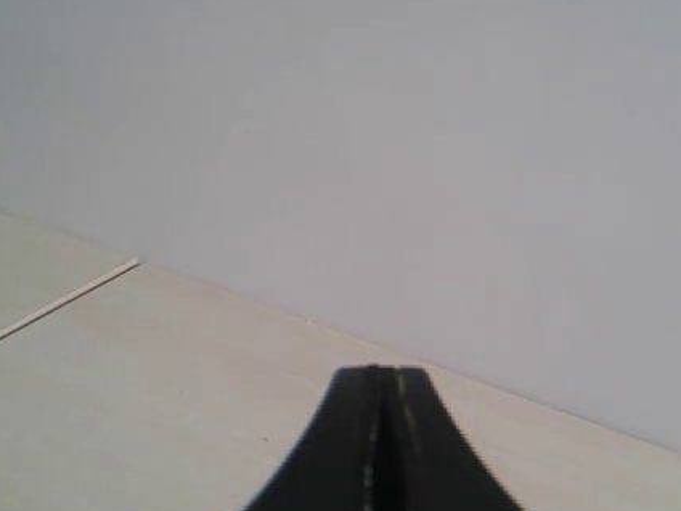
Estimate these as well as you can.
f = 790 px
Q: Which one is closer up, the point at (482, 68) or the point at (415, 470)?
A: point at (415, 470)
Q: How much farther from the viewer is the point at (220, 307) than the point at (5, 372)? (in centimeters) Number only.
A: 17.0
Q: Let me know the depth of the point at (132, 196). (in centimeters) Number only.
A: 74.5
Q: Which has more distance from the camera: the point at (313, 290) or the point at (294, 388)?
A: point at (313, 290)
